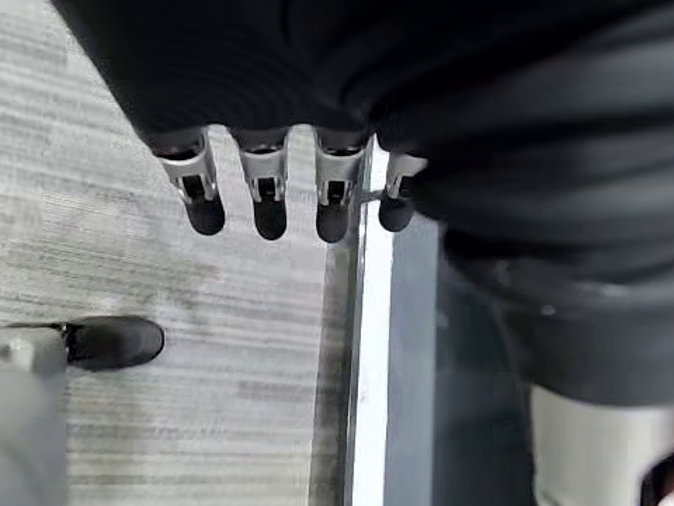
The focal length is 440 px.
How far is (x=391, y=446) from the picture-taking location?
19.37 inches

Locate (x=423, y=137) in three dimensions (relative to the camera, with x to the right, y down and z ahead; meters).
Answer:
(0.012, -0.016, 0.064)

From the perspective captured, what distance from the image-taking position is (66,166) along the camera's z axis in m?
0.542

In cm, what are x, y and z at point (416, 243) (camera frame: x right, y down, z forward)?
(9.9, -1.0, 55.3)

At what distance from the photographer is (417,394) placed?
518 millimetres

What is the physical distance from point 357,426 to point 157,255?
333 mm

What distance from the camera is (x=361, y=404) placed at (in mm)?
490

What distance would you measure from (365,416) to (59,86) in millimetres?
554

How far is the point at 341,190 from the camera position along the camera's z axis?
158mm

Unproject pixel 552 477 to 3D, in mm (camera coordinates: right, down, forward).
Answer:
(42, 43, 83)

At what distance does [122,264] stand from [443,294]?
0.408m

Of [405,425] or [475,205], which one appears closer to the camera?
[475,205]

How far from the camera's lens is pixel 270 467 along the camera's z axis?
0.574 meters

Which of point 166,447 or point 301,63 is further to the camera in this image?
point 166,447

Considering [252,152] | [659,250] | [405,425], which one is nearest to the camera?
[659,250]

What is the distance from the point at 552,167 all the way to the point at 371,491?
0.501m

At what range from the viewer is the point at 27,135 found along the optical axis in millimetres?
532

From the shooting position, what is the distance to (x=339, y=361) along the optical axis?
2.103ft

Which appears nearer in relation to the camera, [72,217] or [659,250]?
[659,250]

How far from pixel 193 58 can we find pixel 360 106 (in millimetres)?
28

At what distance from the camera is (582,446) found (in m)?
0.075

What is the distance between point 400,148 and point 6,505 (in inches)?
6.92

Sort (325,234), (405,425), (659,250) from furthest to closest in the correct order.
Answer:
1. (405,425)
2. (325,234)
3. (659,250)
